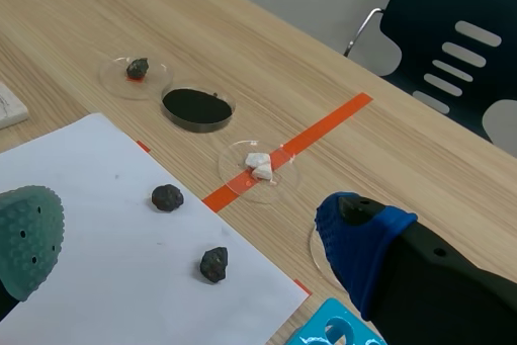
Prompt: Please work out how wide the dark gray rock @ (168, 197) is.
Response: approx. 26 millimetres

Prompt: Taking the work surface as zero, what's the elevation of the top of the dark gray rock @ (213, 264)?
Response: approx. 19 millimetres

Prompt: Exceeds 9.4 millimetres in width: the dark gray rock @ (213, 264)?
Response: yes

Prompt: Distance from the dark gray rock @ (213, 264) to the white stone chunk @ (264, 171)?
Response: approx. 129 millimetres

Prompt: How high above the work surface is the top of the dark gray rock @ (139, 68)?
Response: approx. 18 millimetres

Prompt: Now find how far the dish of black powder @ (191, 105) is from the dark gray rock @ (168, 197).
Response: approx. 155 millimetres

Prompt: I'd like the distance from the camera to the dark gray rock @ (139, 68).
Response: approx. 485 millimetres

